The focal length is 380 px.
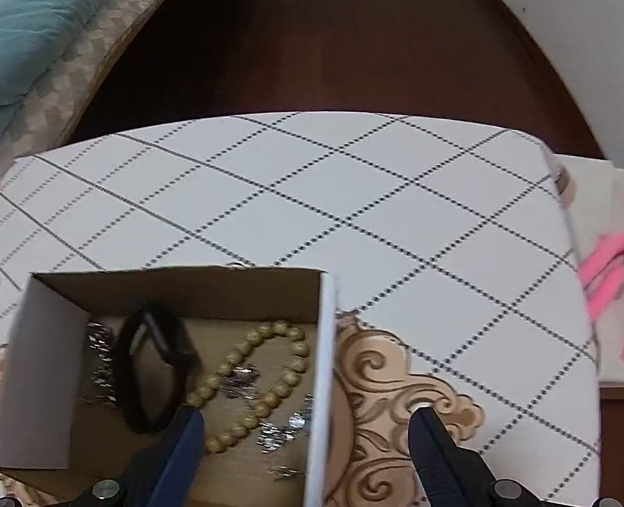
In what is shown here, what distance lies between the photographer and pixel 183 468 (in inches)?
3.18

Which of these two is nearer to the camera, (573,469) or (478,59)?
(573,469)

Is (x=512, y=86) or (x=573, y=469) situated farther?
(x=512, y=86)

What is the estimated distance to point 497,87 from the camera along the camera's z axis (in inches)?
38.62

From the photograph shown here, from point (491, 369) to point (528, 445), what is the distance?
54 millimetres

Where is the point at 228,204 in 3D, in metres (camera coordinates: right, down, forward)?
(-0.060, -0.037, 0.269)

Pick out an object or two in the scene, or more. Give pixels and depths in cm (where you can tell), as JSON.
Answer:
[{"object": "box", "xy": [36, 376], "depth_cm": 17.3}, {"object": "black band", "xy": [151, 367]}, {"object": "worktop", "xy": [371, 191], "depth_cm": 26.6}]

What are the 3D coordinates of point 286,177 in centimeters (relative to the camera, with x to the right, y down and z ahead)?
(-1.8, -5.6, 27.7)

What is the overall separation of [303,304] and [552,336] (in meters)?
0.164

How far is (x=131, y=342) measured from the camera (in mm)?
211

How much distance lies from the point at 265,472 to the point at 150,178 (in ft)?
0.780

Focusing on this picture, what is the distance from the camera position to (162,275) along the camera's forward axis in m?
0.174

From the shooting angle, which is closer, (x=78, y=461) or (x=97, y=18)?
(x=78, y=461)

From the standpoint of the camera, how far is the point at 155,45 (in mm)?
1202

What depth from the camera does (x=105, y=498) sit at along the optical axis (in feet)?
0.196

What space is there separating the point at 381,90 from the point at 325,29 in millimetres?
392

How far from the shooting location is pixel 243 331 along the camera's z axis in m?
0.221

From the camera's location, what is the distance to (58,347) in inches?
7.71
